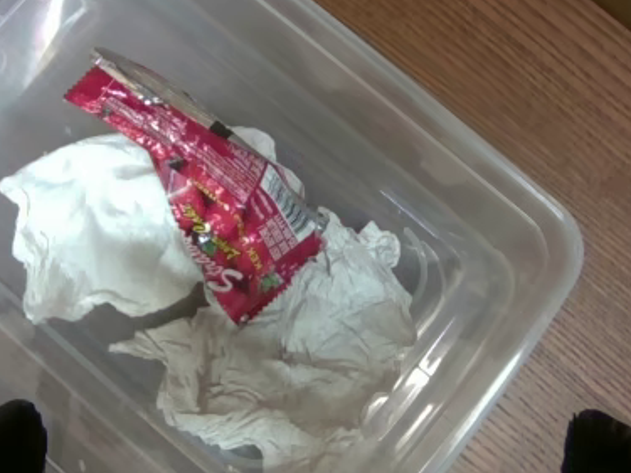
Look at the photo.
[request] Measure the straight-line distance from point <615, 307> to point <243, 280>. (Unit: centimetres) Return JSON.
[reply] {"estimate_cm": 19.4}
[request] How far apart, point to point, are point <608, 187> and point <5, 308>? (Unit: centimetres) Return JSON.
[reply] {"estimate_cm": 32.4}
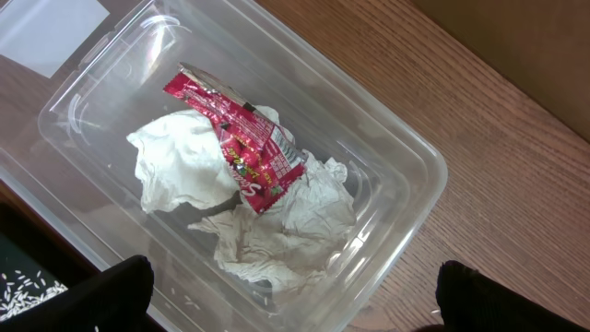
[request] Measure the straight-line distance from point <415, 231> to point <528, 201>. (Unit: centimetres) Return JSON.
[reply] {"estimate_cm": 18.5}
[request] How far apart, point to point, are point <359, 233> and point <432, 317>? (Unit: centimetres) Return JSON.
[reply] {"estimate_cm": 10.2}
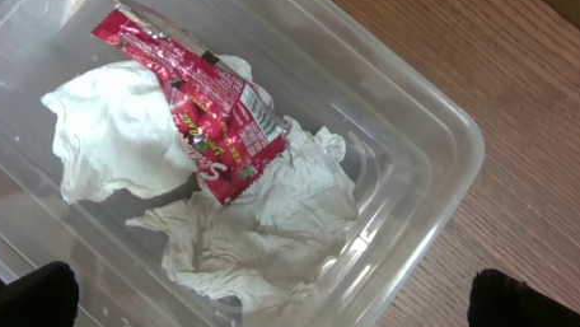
[request] Measure the straight-line distance from point <101, 178> to point <411, 154>. (Unit: centimetres) Return JSON.
[reply] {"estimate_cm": 20.8}
[request] How far apart, point to point, are point <129, 47> and point <459, 54>? (Unit: centimetres) Return JSON.
[reply] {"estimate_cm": 22.4}
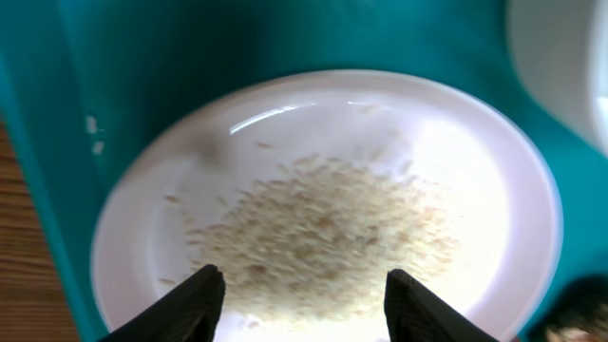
[request] Measure the straight-line distance from point <257, 116> to point <123, 84>. (Unit: centimetres) Return JSON.
[reply] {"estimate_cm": 4.7}
[request] How far apart, point to point, are point <214, 169> and point <294, 168>? (Unit: centimetres) Return JSON.
[reply] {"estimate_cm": 3.0}
